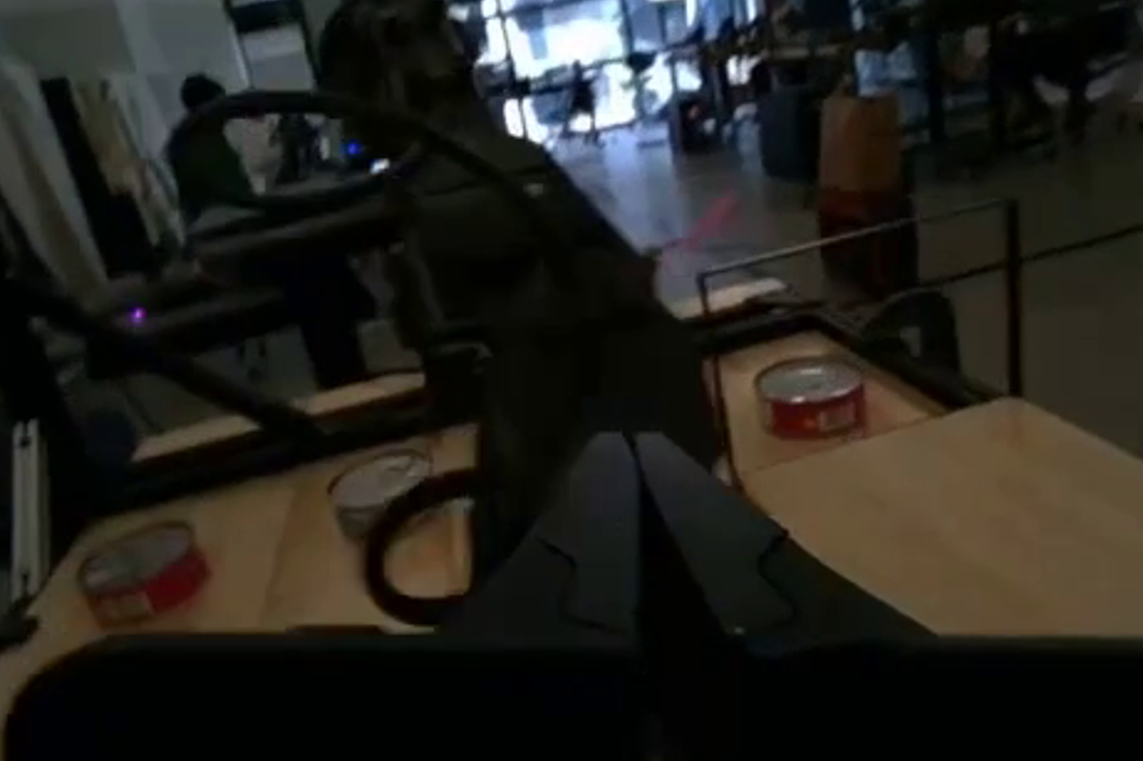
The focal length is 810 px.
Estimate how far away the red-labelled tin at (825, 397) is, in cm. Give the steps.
Real size ~ 7.8 cm
Endpoints: (759, 397), (864, 397)
Size in the image = 864 - 759 = 105 px
Depth = focal length * real size / size in the image = 810 * 7.8 / 105 = 60.2 cm
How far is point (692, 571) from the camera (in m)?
0.071
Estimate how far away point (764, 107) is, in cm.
444.5
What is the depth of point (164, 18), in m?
3.919
